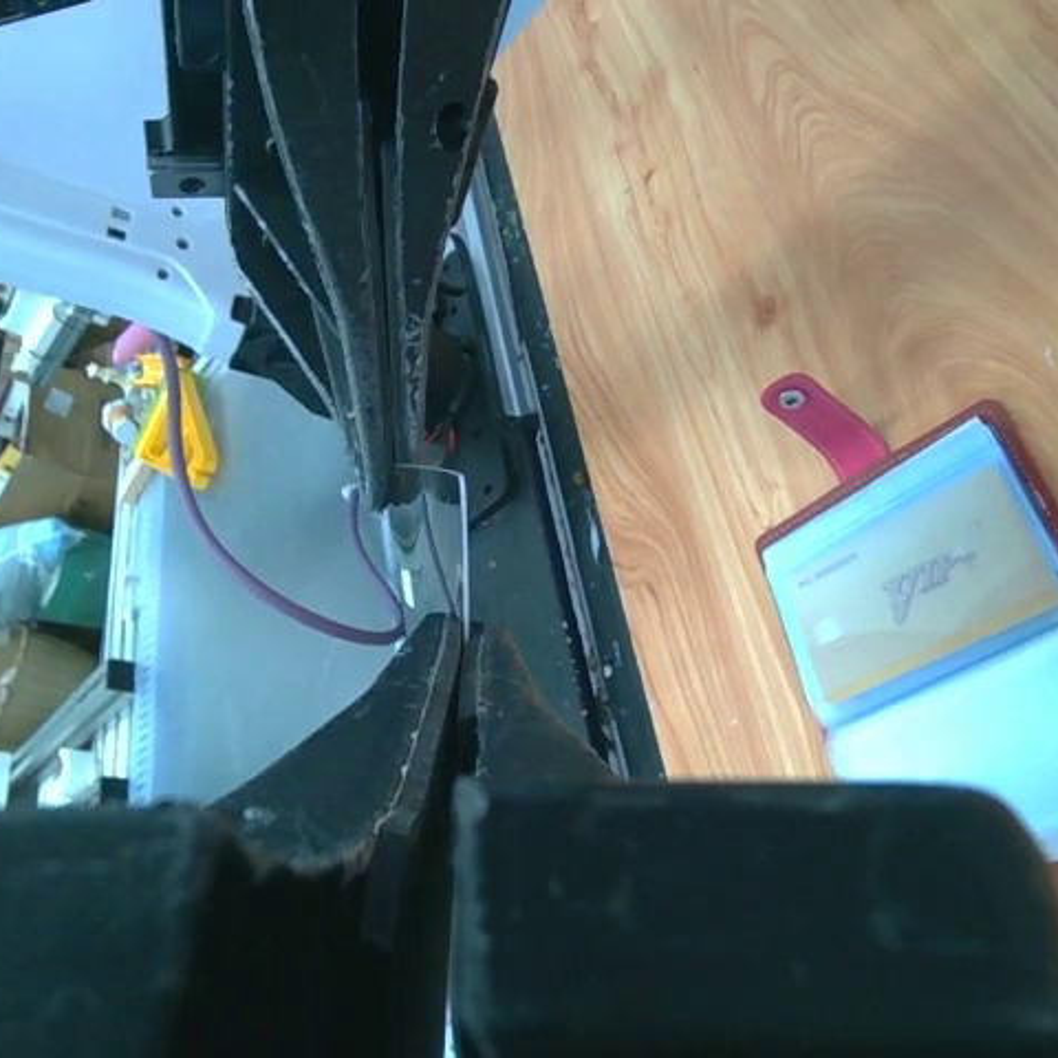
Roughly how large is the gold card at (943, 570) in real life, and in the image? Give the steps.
Real span ~ 8.6 cm
Edge pixels: (803, 632), (1039, 528)
Apparent span = sqrt((1039 - 803)**2 + (632 - 528)**2) = 258 px
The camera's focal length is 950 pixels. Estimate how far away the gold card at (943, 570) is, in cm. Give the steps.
Distance = focal length * real span / apparent span = 950 * 8.6 / 258 = 31.7 cm
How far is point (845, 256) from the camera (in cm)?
39.2
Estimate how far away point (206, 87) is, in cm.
20.9
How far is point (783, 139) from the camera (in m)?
0.436
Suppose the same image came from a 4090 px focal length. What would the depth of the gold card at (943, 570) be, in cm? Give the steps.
Distance = focal length * real span / apparent span = 4090 * 8.6 / 258 = 136.3 cm
